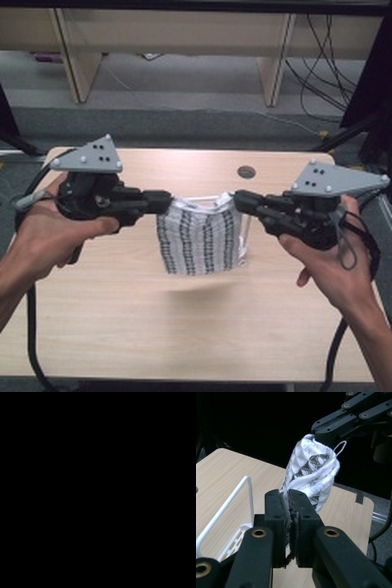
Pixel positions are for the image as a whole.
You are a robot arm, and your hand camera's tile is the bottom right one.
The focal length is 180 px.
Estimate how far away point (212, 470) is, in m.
0.628
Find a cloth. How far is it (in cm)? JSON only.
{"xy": [313, 471], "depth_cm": 14.7}
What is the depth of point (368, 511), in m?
0.517
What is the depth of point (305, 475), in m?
0.149
